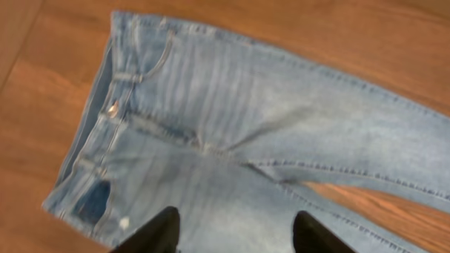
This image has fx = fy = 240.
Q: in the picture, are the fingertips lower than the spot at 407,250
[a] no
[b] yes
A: [a] no
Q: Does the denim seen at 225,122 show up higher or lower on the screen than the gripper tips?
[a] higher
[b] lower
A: [a] higher
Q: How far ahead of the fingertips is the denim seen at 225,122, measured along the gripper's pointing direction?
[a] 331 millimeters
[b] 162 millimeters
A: [a] 331 millimeters
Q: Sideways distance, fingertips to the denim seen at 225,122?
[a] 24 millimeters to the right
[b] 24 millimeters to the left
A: [b] 24 millimeters to the left
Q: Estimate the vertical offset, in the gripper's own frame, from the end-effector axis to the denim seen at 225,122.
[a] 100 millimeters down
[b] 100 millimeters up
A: [a] 100 millimeters down
